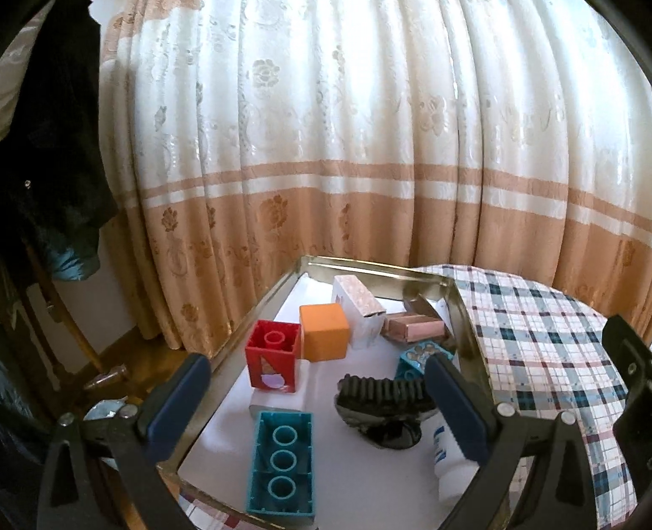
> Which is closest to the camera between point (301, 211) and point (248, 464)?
The nearer one is point (248, 464).
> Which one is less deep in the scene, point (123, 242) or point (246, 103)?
Point (246, 103), it seems.
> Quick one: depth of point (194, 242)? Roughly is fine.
The camera is 752 millimeters from point (194, 242).
